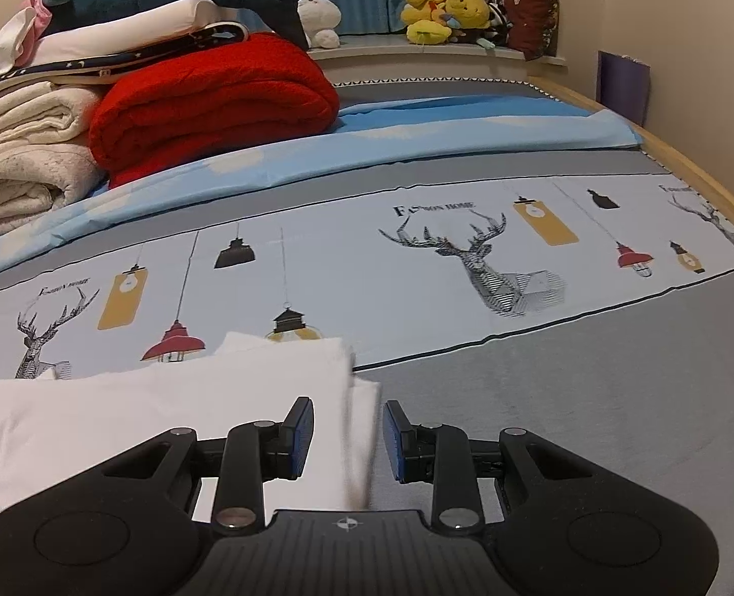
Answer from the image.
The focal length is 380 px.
true distance the surface at [363, 336] to the surface at [526, 368]: 6.4 inches
the bed at pixel [580, 385] depth from viewpoint: 12.2 inches
